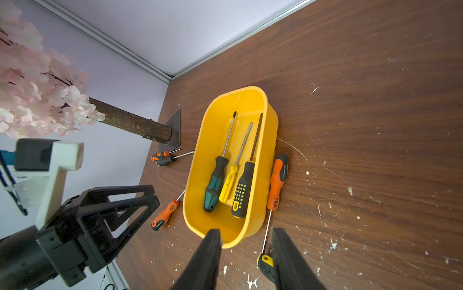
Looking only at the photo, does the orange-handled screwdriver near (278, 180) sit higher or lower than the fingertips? The orange-handled screwdriver near (278, 180) is higher in the photo.
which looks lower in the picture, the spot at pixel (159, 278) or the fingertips In the picture, the spot at pixel (159, 278) appears lower than the fingertips.
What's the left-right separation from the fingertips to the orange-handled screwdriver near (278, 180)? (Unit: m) About 0.060 metres right.
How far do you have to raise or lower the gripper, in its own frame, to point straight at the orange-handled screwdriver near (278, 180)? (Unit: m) Shift 0.071 metres down.
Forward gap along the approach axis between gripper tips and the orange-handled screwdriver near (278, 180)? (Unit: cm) The orange-handled screwdriver near (278, 180) is 14.4 centimetres ahead.
